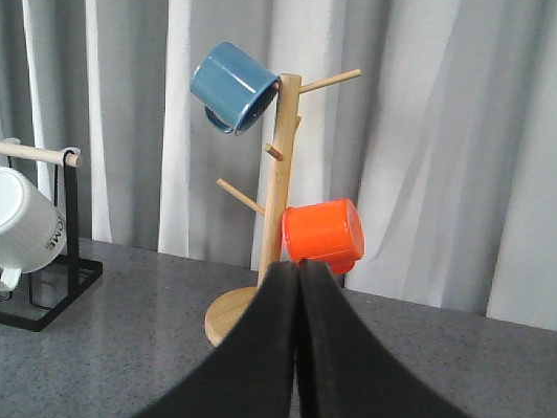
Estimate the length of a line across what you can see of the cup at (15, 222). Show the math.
Actual size: about 12.3 cm
Edge pixels: (15, 170), (15, 287)
Size in the image = 287 - 170 = 117 px
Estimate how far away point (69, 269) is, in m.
0.61
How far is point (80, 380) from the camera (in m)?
0.49
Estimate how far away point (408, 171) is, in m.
0.62
